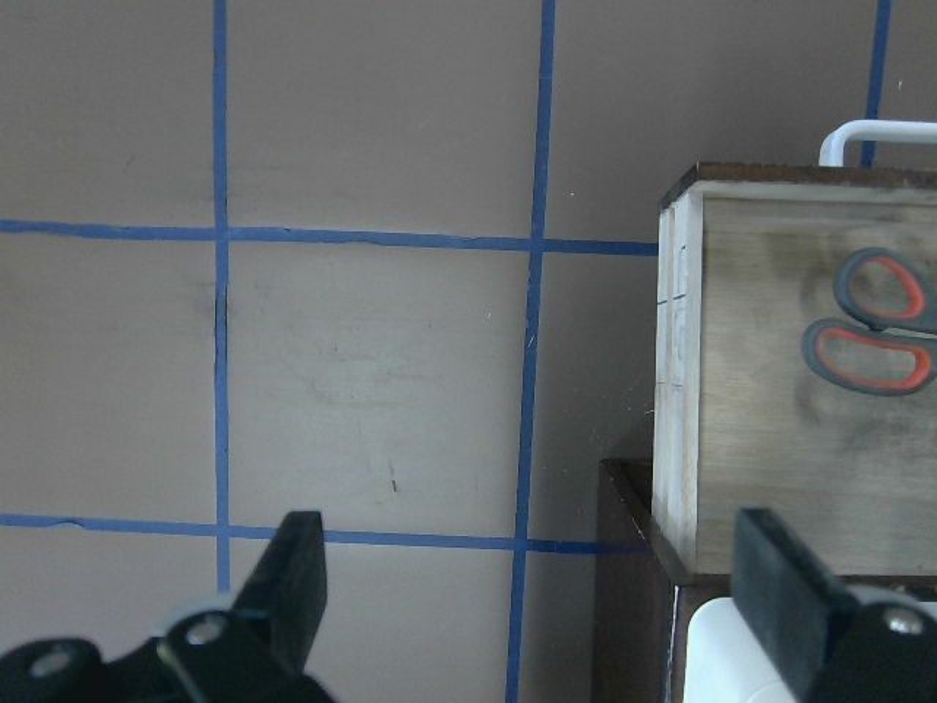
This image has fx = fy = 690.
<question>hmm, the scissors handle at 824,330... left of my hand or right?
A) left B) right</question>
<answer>B) right</answer>
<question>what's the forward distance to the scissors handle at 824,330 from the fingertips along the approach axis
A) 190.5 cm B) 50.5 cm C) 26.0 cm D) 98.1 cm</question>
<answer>C) 26.0 cm</answer>
